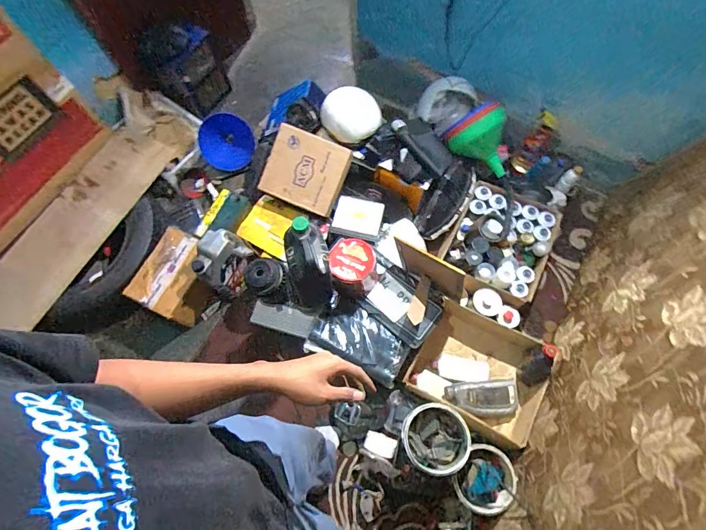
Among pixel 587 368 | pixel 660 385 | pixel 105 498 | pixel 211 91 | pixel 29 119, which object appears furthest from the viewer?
pixel 211 91

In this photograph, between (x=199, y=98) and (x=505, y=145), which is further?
(x=199, y=98)

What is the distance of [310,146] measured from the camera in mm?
1435

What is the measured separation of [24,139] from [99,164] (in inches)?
10.41

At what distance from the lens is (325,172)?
1422 millimetres

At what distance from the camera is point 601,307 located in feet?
3.807

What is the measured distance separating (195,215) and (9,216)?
671 millimetres

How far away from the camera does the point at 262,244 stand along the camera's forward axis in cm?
155.0

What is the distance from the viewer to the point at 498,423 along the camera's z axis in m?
1.300

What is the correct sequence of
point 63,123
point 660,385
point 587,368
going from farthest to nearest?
point 63,123 → point 587,368 → point 660,385

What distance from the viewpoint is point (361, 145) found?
56.00 inches

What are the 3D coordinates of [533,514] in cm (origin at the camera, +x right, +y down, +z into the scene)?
(48.1, 66.4, 99.4)

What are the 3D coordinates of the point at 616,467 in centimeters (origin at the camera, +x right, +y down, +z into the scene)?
(58.0, 44.5, 81.9)

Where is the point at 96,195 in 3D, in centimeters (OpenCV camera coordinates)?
(-105.4, -28.7, 153.4)

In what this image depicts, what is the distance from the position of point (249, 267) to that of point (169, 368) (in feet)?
3.134

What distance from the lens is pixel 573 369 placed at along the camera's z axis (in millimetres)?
1144

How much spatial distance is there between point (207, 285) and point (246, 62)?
4.299ft

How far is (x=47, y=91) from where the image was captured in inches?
50.34

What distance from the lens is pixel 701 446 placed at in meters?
0.666

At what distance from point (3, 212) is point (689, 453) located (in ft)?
7.164

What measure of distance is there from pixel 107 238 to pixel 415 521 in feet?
5.118

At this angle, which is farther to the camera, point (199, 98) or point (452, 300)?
point (199, 98)

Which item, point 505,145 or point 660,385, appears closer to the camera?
point 660,385
